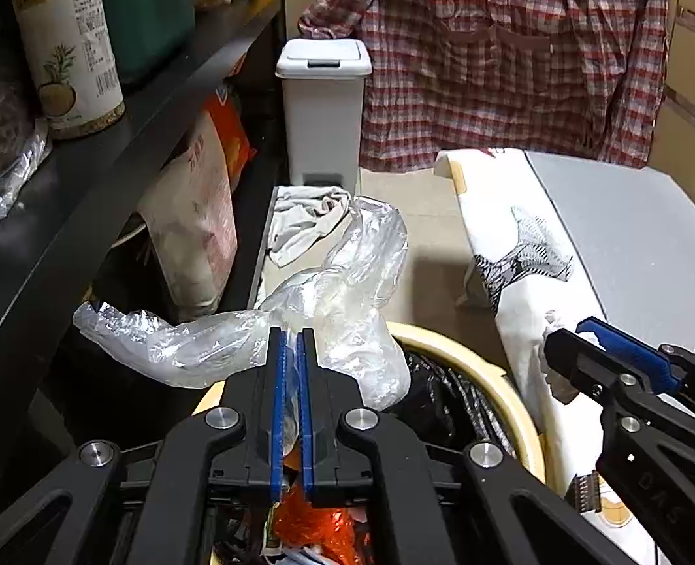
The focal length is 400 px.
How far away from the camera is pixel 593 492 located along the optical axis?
22.1 centimetres

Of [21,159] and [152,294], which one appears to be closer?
[21,159]

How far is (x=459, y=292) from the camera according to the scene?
2.594ft

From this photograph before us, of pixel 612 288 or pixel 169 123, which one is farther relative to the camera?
pixel 612 288

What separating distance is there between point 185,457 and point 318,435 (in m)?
0.027

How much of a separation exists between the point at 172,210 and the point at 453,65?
82.9 cm

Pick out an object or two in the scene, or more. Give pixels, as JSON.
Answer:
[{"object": "clear plastic bag", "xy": [292, 317]}]

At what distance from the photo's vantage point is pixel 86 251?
7.15 inches

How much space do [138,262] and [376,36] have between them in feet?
2.544

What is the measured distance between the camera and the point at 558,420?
0.887ft

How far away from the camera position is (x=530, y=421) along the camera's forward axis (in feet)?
0.973

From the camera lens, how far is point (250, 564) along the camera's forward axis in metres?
0.291

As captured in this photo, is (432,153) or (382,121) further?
(432,153)

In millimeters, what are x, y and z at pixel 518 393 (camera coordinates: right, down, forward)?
(154, 101, 328)

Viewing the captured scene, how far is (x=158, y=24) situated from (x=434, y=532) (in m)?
0.401

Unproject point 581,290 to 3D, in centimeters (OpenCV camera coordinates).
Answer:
(23.9, 1.5, 36.2)

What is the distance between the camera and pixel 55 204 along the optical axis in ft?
0.568

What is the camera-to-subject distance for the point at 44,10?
0.150m
